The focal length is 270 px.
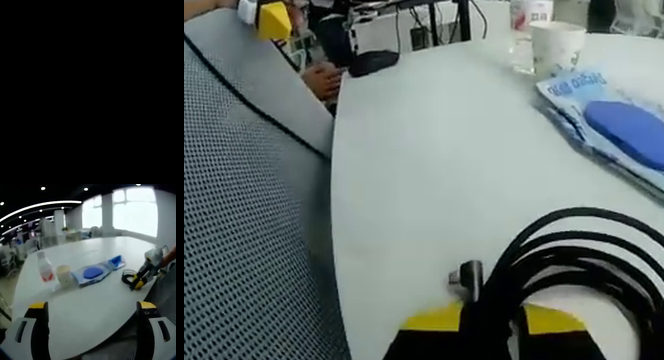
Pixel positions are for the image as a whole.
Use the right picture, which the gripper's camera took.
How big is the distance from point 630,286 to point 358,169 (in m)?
0.22

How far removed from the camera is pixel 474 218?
0.543 ft

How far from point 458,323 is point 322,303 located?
10.6 centimetres

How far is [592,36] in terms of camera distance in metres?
0.54

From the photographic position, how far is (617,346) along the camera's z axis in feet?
0.27

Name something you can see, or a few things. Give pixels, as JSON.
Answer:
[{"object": "cable coil", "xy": [608, 297]}]

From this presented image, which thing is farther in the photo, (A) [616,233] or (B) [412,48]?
(B) [412,48]

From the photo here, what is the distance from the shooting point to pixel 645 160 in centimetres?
16.0

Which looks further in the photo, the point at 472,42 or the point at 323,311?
the point at 472,42

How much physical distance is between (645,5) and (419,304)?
123.78 inches

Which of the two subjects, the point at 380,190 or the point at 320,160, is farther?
the point at 320,160

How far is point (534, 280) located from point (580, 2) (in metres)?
4.64

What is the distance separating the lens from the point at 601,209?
0.14 metres

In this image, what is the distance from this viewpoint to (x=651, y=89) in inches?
10.78

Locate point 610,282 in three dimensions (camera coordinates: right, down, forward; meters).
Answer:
(0.092, 0.053, 0.104)

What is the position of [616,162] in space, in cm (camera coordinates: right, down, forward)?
(14.6, -1.5, 16.5)

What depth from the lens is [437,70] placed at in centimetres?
41.1

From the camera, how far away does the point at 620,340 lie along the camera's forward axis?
0.08m
